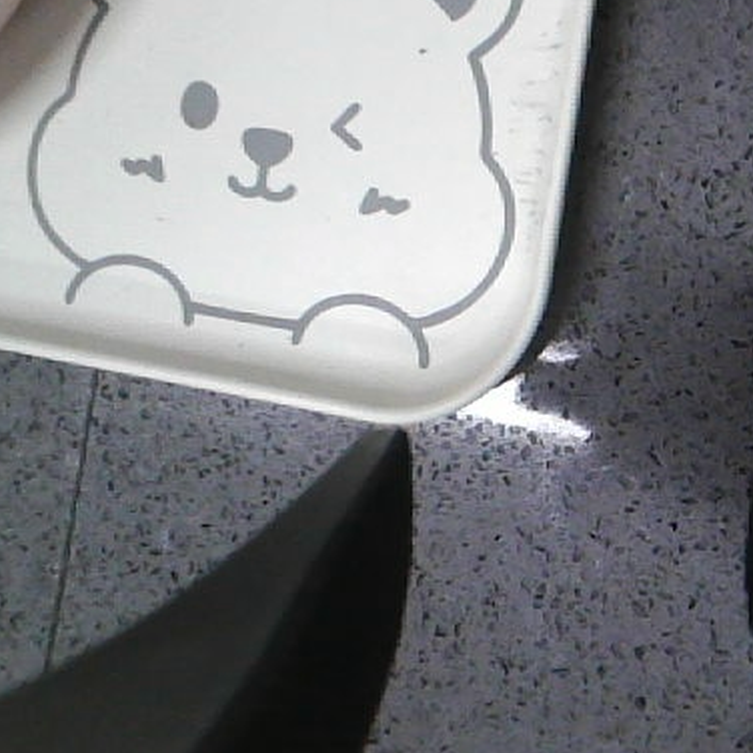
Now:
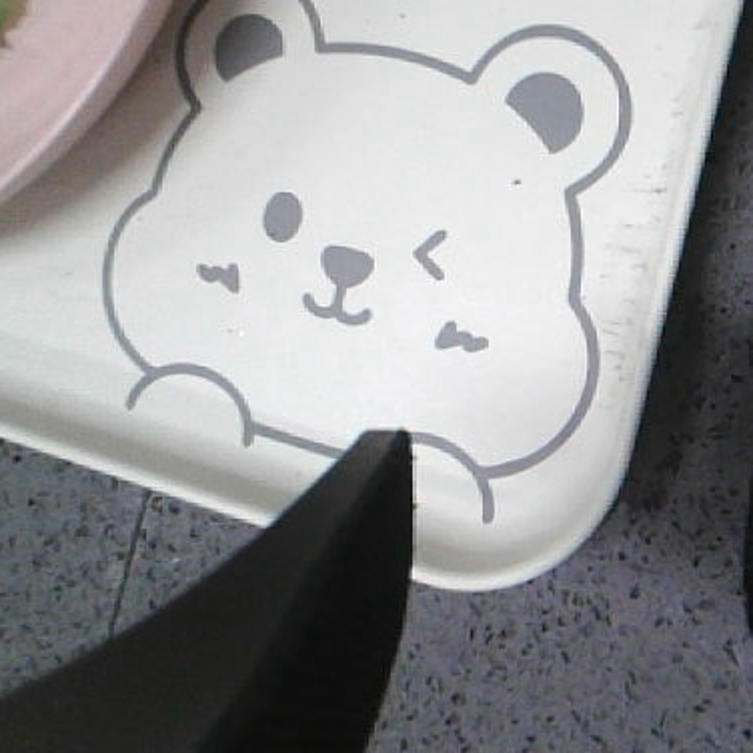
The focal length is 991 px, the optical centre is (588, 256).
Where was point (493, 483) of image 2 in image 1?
[427, 332]
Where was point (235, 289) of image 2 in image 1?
[160, 179]
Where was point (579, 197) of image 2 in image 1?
[483, 59]
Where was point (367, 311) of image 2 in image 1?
[291, 187]
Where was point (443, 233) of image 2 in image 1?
[357, 106]
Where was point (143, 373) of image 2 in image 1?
[78, 268]
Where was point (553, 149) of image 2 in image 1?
[454, 16]
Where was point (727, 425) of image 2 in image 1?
[635, 257]
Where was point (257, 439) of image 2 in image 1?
[197, 318]
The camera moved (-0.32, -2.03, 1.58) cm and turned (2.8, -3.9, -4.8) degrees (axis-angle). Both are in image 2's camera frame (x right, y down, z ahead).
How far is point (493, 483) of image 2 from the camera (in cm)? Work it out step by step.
Match in image 1: (427, 332)
Lens distortion: small
Without the rotation = (427, 332) rotated by (-2.8, 3.9, 4.8) degrees = (487, 369)
Disparity in y = 369 - 483 = -114 px
Pixels from centre = 369 - 256 = 113 px
Depth = (focal length * move down - pixels from centre * move ahead) / disparity = (991 * (-2.03) - 113 * 1.58) / (-114) = (-2011.73 - 178.54) / (-114) = -2190.27 / (-114) = 19.2 cm
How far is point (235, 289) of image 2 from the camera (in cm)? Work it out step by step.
Match in image 1: (160, 179)
Lens distortion: small
Without the rotation = (160, 179) rotated by (-2.8, 3.9, 4.8) degrees = (245, 197)
Disparity in y = 197 - 289 = -92 px
Pixels from centre = 197 - 256 = -59 px
Depth = (focal length * move down - pixels from centre * move ahead) / disparity = (991 * (-2.03) - (-59) * 1.58) / (-92) = (-2011.73 - (-93.22)) / (-92) = -1918.51 / (-92) = 20.9 cm
